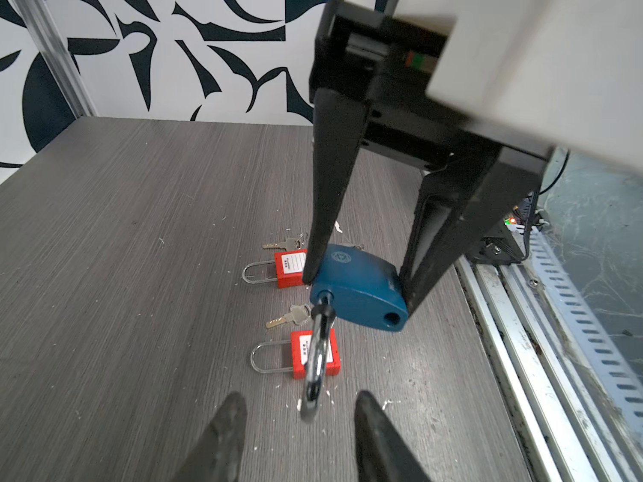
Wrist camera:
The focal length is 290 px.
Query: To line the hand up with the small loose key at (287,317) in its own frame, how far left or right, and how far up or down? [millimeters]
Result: 8 left and 125 down
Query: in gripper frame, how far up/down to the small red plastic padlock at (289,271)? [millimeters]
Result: 92 down
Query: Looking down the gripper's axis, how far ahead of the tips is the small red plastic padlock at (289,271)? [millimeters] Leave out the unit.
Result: 232
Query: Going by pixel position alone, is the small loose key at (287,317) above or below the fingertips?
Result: above
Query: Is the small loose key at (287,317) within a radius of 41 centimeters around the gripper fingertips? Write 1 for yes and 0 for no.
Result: 1
